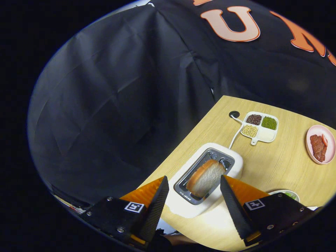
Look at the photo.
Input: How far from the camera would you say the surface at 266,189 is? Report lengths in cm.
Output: From the viewpoint of this photo, the surface at 266,189 is 20.7 centimetres away.
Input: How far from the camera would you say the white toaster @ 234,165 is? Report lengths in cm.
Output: From the viewpoint of this photo, the white toaster @ 234,165 is 20.3 centimetres away.
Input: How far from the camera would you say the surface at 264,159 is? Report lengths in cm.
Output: From the viewpoint of this photo, the surface at 264,159 is 28.4 centimetres away.
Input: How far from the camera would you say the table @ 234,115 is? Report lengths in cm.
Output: From the viewpoint of this photo, the table @ 234,115 is 51.1 centimetres away.
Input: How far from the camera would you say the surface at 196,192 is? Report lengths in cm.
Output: From the viewpoint of this photo, the surface at 196,192 is 18.2 centimetres away.
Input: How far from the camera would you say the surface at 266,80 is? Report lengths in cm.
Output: From the viewpoint of this photo, the surface at 266,80 is 42.8 centimetres away.
